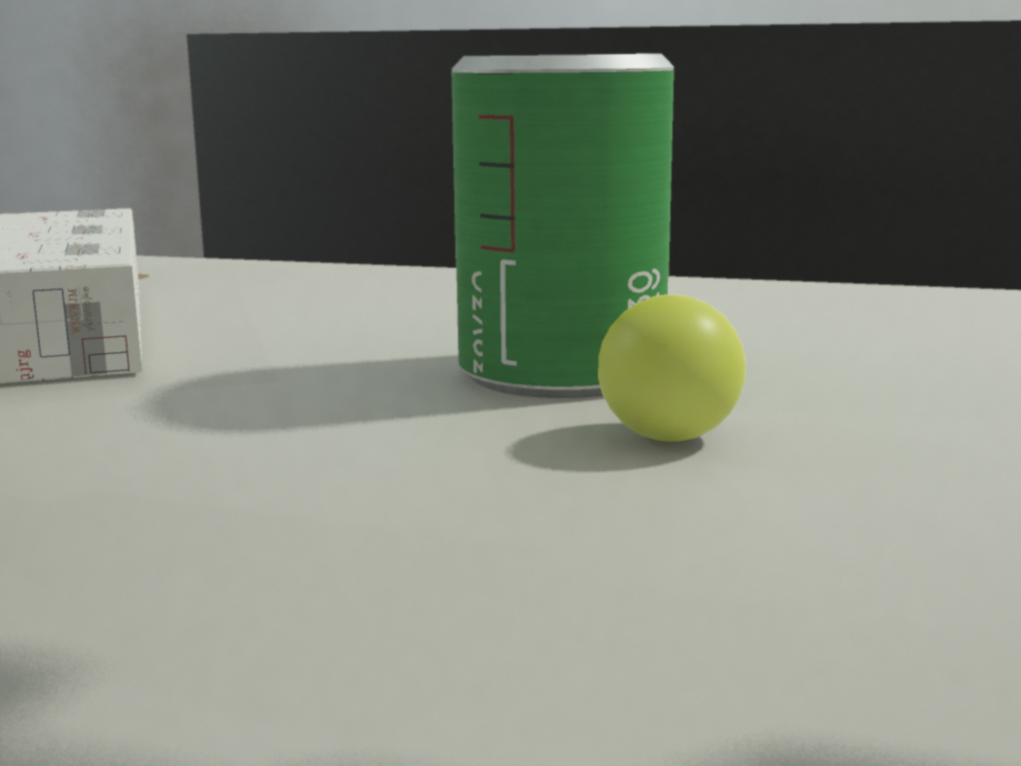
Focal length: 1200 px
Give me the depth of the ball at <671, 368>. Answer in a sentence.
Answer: The camera's distance to the ball at <671, 368> comes out to 13.0 in.
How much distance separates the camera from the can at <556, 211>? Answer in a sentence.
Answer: Looking through the camera, the can at <556, 211> is about 15.0 in away.
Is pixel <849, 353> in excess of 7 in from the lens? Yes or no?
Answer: yes
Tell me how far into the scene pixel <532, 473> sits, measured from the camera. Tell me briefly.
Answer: Pixel <532, 473> lies at roughly 12.9 in from the camera.
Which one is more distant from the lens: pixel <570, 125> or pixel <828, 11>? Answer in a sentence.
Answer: Of pixel <570, 125> and pixel <828, 11>, the more distant from the viewpoint is pixel <828, 11>.
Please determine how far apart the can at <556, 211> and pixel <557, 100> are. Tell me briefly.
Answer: From the can at <556, 211> to pixel <557, 100> it is 1.4 in.
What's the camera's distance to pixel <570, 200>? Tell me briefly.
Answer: The distance between the lens and pixel <570, 200> is 14.9 in.
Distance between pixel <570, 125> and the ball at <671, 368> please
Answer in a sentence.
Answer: The segment joining pixel <570, 125> and the ball at <671, 368> has a length of 3.6 in.
